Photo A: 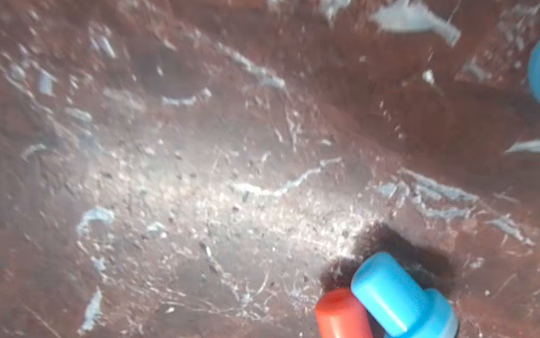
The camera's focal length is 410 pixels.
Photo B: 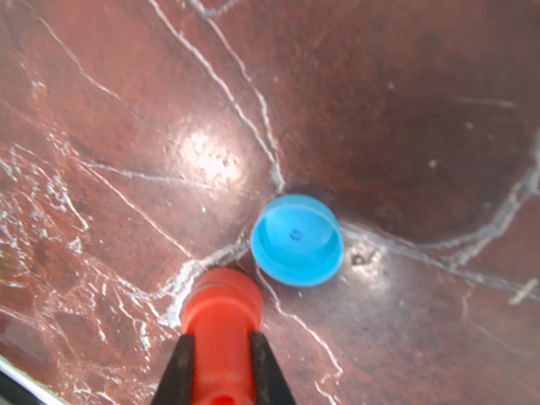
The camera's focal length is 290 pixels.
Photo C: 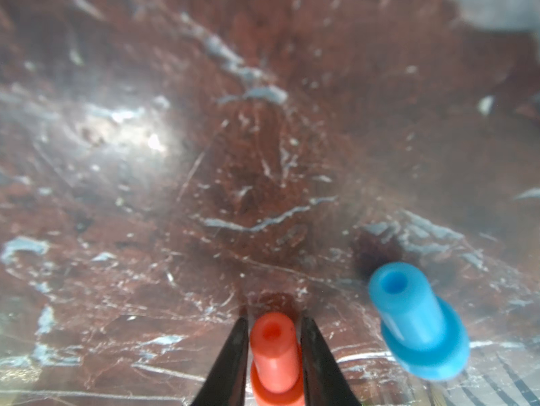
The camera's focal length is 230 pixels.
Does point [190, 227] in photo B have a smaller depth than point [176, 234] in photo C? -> No
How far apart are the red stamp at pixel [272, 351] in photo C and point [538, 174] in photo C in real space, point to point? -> Approx. 9.5 centimetres
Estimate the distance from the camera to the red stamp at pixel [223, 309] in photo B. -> Approx. 9.1 centimetres
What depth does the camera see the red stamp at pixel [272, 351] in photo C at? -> Approx. 8.4 centimetres
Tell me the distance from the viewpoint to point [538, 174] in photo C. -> Approx. 6.0 centimetres
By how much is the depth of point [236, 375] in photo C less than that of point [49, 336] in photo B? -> 8.2 centimetres
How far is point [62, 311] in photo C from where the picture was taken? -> Approx. 8.6 centimetres
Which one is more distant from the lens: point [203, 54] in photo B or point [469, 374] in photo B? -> Point [469, 374] in photo B
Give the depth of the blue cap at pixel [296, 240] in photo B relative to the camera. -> Approx. 9.5 centimetres
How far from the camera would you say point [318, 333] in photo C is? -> Approx. 8.2 centimetres
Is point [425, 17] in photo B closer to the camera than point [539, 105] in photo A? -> Yes
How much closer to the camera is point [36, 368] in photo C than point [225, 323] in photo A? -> 5.4 centimetres
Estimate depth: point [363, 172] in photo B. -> Approx. 8.5 centimetres
